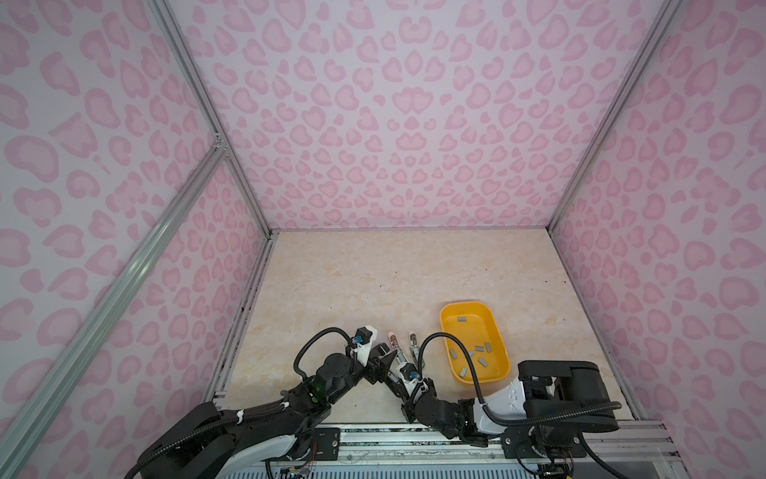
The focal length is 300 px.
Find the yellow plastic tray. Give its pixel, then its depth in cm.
(474, 323), 96.2 cm
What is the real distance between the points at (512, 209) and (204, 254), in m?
1.104
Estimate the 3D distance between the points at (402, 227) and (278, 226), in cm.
52.5
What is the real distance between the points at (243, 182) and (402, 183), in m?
0.570
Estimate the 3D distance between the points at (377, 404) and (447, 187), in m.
0.771
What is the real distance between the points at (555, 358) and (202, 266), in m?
1.087
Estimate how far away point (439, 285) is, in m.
1.061
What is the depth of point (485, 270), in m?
1.108
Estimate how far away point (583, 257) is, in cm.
109.2
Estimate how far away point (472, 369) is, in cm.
63.8
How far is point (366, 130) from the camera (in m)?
0.959
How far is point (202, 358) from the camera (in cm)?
87.4
